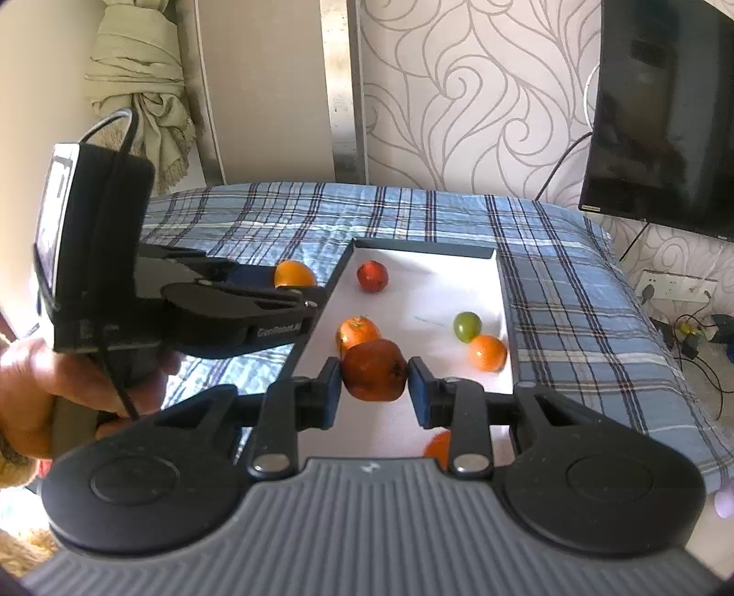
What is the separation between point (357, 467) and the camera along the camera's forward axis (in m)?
0.06

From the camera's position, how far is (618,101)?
42.9cm

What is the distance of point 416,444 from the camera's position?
0.748 feet

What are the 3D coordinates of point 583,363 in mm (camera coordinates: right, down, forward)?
(202, 78, 274)

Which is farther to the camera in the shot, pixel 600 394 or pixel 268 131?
pixel 268 131

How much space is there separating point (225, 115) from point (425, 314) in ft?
2.05

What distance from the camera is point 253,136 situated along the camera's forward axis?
66.0cm

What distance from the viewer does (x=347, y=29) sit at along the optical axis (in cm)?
48.5

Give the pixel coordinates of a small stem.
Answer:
[362,318]

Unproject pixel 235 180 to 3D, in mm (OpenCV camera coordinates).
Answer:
(-324, -238, 734)

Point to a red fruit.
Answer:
(373, 276)

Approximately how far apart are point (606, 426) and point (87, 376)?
183 millimetres

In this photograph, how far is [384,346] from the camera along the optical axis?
0.14m

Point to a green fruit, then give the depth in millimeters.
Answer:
[467, 327], 297 millimeters

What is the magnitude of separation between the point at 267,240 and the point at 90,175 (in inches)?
16.75

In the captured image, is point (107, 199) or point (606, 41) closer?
point (107, 199)

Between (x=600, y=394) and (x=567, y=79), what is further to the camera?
(x=567, y=79)

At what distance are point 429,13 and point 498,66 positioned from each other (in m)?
0.17

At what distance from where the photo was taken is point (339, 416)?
25.2cm

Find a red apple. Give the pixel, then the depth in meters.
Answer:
(374, 369), 0.129 meters

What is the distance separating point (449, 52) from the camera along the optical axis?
52.9cm
